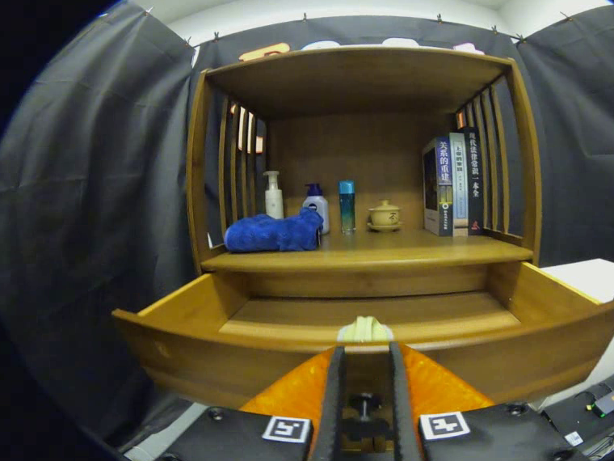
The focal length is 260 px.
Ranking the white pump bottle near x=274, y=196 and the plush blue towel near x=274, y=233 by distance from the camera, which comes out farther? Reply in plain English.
That's the white pump bottle.
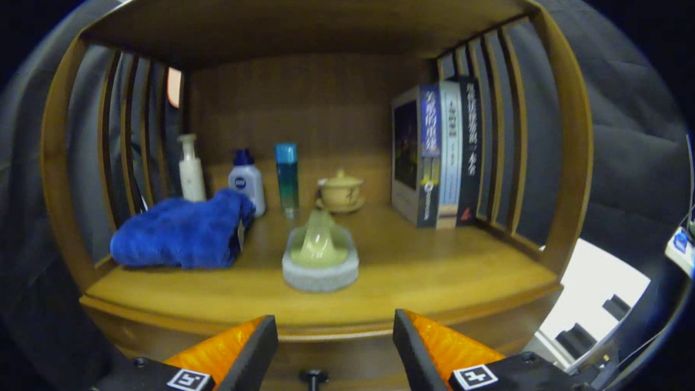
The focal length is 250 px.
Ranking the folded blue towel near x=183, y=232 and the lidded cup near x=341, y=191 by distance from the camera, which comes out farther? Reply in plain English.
That's the lidded cup.
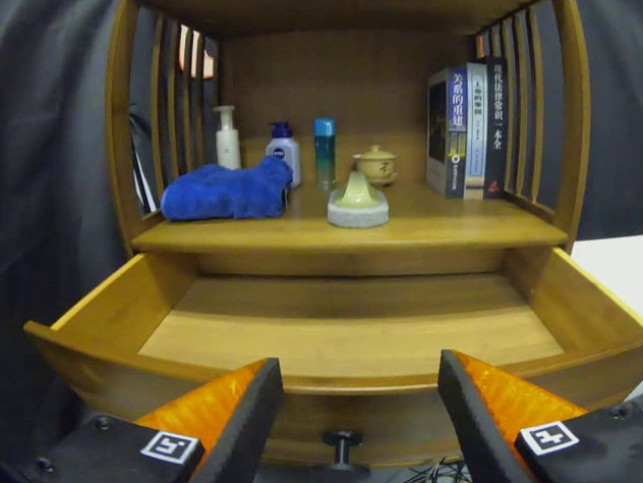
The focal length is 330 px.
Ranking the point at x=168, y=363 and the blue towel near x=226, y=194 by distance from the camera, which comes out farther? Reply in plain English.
That's the blue towel near x=226, y=194.
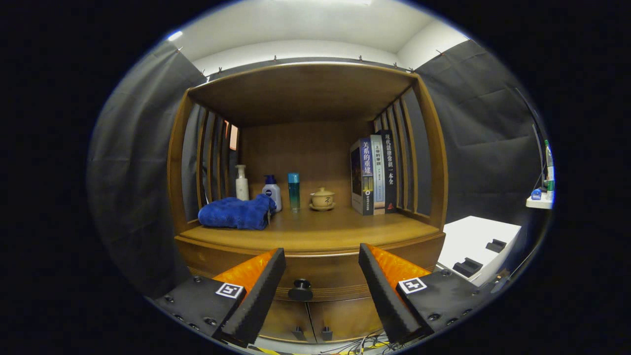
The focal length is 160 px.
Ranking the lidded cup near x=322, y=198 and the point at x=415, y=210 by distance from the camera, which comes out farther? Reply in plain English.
That's the lidded cup near x=322, y=198.
